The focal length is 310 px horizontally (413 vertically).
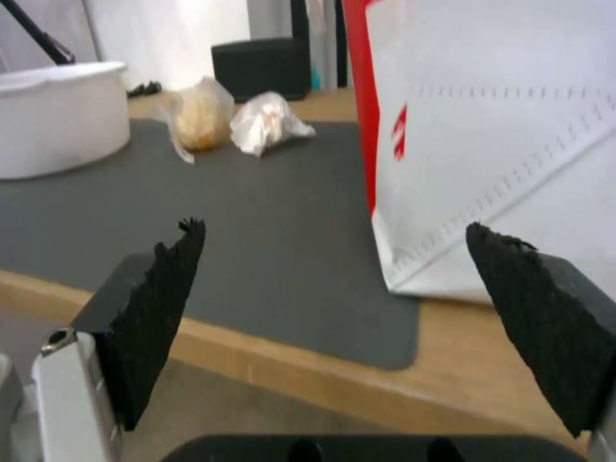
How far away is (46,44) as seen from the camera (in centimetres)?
80.4

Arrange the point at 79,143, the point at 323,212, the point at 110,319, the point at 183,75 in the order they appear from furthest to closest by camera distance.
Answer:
the point at 183,75 → the point at 79,143 → the point at 323,212 → the point at 110,319

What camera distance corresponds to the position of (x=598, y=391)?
0.233 ft

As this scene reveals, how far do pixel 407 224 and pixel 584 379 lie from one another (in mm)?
123

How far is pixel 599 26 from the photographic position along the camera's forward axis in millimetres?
132

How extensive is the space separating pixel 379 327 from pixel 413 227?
5.1cm

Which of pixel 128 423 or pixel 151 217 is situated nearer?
pixel 128 423

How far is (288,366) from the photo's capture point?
0.187m

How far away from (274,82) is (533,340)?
673 millimetres

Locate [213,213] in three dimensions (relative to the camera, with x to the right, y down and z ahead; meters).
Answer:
(-0.096, -0.014, 0.314)

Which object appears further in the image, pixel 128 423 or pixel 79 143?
pixel 79 143

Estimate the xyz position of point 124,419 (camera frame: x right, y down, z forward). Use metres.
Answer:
(-0.045, 0.034, 0.075)

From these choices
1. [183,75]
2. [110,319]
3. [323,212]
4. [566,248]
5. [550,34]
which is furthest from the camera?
[183,75]

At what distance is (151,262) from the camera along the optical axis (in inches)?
3.52

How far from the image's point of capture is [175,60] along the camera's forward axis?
3.026 feet

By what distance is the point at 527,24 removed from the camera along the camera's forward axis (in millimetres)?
140

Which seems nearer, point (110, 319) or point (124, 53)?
point (110, 319)

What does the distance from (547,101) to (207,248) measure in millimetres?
241

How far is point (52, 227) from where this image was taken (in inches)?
12.40

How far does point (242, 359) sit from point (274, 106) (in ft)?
0.967

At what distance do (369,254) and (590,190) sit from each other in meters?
0.135

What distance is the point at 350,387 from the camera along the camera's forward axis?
0.176 meters

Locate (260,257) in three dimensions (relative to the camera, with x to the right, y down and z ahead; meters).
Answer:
(-0.039, 0.015, 0.253)
